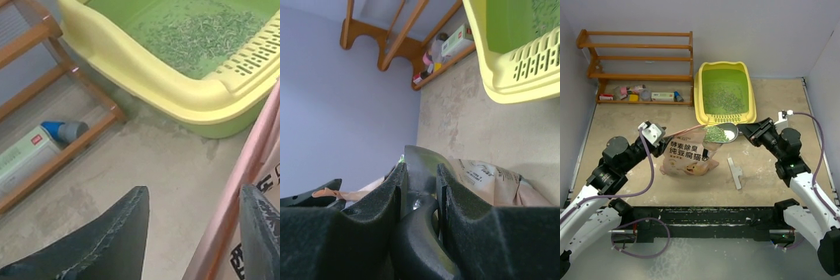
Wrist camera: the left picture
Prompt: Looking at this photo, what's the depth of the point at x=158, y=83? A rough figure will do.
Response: From the viewpoint of this photo, the point at x=158, y=83 is 438 millimeters away.

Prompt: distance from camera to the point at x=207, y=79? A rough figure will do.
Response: Measured from the camera, the point at x=207, y=79 is 429 millimeters away.

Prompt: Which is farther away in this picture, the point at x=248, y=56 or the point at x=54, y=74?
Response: Of the pair the point at x=248, y=56 and the point at x=54, y=74, the one farther out is the point at x=54, y=74.

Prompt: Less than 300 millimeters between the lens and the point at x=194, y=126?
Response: No.

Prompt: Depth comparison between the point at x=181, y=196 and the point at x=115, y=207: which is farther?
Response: Between the point at x=181, y=196 and the point at x=115, y=207, the one lying at greater depth is the point at x=181, y=196.

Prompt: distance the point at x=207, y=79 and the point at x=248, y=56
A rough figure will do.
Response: The segment joining the point at x=207, y=79 and the point at x=248, y=56 has a length of 57 millimeters.

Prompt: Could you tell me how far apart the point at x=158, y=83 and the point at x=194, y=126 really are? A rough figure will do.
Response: The point at x=158, y=83 and the point at x=194, y=126 are 73 millimeters apart.

